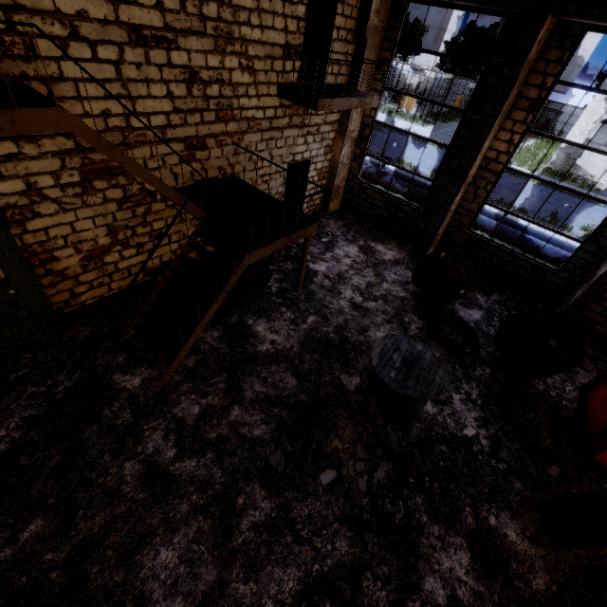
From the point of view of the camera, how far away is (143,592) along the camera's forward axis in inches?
152

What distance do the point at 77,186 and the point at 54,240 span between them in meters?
1.15

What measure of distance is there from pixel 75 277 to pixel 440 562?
854 centimetres

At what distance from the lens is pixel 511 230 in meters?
12.1

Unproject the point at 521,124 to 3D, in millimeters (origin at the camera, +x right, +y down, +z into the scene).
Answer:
(5810, -4772, 8102)

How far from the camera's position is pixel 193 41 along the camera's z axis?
5836 millimetres

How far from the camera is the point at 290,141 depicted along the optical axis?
9.25 metres

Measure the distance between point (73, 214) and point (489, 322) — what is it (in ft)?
35.1

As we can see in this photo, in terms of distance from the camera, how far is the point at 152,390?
582 centimetres

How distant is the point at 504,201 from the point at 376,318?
15.8 meters

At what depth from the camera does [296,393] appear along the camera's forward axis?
245 inches

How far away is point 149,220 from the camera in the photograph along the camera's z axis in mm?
7141

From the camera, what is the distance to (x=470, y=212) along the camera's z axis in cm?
980

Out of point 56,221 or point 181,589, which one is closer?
point 181,589

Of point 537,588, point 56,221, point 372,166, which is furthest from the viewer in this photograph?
point 372,166

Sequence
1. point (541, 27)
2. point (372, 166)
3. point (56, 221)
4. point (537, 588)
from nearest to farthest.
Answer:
point (537, 588) < point (56, 221) < point (541, 27) < point (372, 166)

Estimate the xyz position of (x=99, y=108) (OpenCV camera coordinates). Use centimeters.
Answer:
(-356, -340, 529)

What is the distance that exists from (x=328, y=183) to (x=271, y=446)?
9.81m

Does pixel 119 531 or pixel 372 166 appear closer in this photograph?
pixel 119 531

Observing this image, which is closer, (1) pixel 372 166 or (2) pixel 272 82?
(2) pixel 272 82

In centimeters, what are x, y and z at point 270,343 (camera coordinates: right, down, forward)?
(-76, 93, 703)

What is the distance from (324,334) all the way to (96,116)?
6.24m

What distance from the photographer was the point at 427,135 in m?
28.8
